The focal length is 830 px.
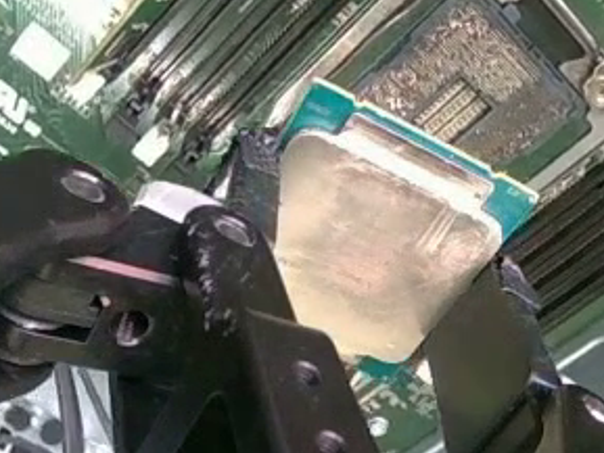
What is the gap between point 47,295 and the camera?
0.100 metres

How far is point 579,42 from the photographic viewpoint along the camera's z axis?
22.8cm

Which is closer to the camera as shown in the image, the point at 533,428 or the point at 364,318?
the point at 533,428

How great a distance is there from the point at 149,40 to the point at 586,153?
0.422 feet

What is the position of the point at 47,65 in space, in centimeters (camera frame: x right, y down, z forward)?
(-7.2, -4.5, 23.9)

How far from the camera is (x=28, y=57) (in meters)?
0.238

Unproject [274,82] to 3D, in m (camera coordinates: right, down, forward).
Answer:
(-0.008, -0.040, 0.237)

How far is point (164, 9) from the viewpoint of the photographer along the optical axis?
0.723 feet

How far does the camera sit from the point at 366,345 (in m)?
0.161

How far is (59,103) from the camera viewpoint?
0.244 meters

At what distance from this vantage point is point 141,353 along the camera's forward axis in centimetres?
10.7

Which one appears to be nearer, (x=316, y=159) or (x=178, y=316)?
(x=178, y=316)

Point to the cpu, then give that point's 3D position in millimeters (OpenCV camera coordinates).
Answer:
[373, 232], at (13, 1, 147)

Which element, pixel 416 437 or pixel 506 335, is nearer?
pixel 506 335

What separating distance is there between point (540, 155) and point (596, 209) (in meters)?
0.027

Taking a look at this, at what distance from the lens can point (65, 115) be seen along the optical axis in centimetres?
24.6

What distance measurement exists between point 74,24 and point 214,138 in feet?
0.161
